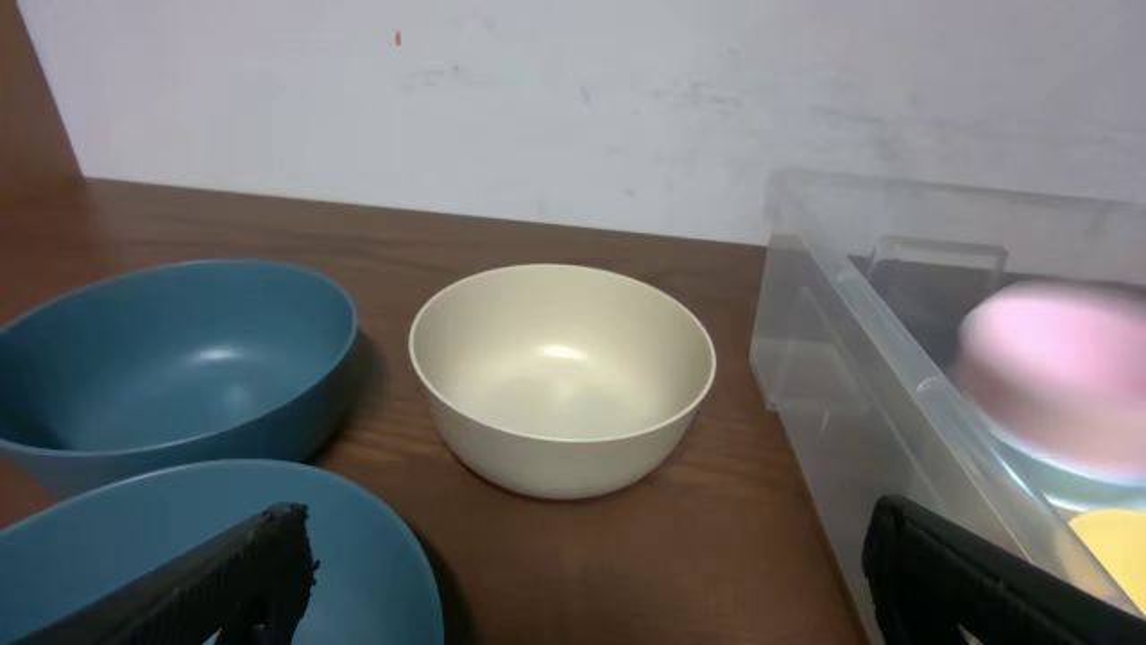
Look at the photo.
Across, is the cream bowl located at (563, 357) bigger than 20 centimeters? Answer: no
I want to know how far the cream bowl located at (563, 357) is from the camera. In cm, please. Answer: Around 40 centimeters.
